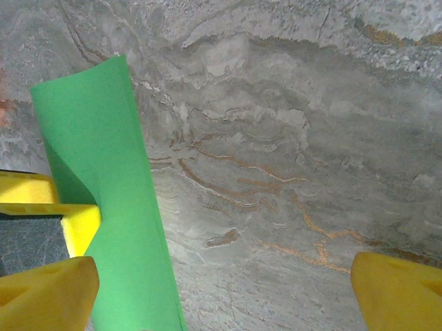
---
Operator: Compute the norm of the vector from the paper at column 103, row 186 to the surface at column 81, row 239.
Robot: approximately 1.6 in
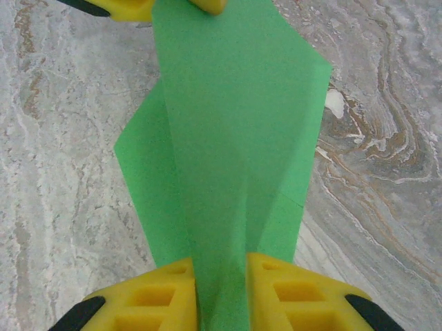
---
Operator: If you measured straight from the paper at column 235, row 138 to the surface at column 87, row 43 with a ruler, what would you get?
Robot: approximately 5.1 in
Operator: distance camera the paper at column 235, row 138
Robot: approximately 4.5 in
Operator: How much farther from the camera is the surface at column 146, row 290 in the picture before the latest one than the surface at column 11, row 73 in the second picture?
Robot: 1.4 in
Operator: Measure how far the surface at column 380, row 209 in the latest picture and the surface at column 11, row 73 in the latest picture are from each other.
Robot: approximately 8.5 in
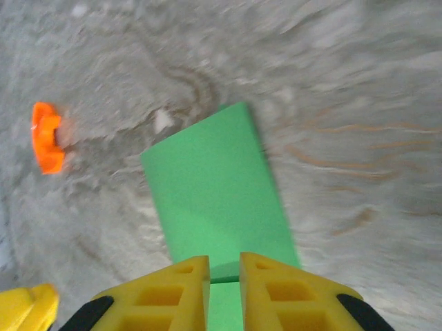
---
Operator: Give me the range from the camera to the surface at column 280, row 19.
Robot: approximately 5.6 in
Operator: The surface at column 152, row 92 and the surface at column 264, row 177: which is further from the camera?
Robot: the surface at column 152, row 92
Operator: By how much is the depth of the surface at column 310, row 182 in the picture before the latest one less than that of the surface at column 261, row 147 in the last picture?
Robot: 1.0 in
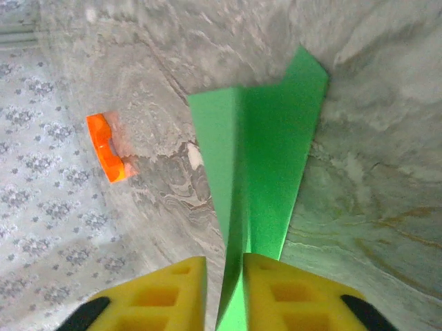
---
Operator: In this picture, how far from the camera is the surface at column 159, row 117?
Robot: approximately 7.7 in
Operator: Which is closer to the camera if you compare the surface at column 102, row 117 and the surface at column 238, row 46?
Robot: the surface at column 238, row 46
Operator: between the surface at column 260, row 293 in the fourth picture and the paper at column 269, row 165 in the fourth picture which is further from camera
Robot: the paper at column 269, row 165 in the fourth picture
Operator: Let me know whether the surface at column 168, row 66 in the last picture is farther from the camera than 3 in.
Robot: yes
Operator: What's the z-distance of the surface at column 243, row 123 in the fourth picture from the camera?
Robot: approximately 4.7 in
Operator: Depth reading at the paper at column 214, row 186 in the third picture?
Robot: approximately 6.7 in
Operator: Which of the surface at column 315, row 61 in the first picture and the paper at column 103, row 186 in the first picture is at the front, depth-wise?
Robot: the surface at column 315, row 61 in the first picture
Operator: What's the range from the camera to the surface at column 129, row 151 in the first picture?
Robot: approximately 6.9 in
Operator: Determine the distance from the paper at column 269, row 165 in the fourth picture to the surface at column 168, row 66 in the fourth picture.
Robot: approximately 3.6 in
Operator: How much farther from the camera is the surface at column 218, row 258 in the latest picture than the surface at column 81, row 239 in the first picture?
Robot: 1.2 in
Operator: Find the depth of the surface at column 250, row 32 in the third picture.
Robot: approximately 6.0 in
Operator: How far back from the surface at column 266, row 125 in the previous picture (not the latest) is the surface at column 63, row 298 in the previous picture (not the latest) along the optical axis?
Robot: approximately 9.0 in
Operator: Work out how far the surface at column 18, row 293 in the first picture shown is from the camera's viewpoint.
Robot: approximately 2.8 in
